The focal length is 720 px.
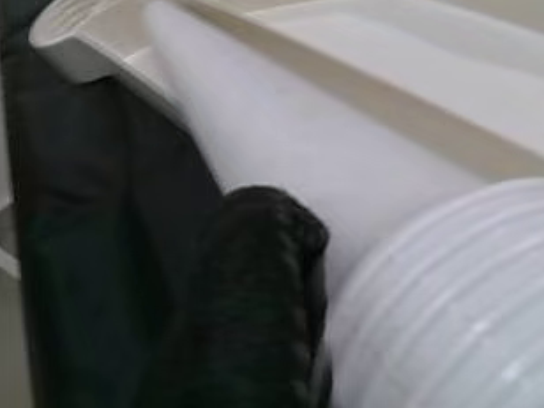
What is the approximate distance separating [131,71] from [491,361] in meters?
0.288

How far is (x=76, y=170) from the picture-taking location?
0.351 metres

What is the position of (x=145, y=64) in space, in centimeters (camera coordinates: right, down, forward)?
(-5.9, -6.6, 33.5)

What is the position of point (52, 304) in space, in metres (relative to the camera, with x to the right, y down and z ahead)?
(-0.091, 0.042, 0.297)

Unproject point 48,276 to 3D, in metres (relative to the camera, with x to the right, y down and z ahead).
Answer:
(-0.097, 0.031, 0.310)

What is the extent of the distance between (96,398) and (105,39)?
0.190 metres

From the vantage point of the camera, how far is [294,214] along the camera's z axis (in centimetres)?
8.4

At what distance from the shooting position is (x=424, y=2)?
0.930 ft

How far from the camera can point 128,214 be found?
31.0 cm

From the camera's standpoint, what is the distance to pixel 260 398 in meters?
0.071

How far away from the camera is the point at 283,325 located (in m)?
0.072

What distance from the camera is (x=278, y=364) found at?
72mm

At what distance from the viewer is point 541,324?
80 millimetres

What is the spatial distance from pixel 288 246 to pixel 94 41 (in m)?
0.317

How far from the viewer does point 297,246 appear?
79 mm

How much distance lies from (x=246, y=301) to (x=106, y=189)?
26.8 cm
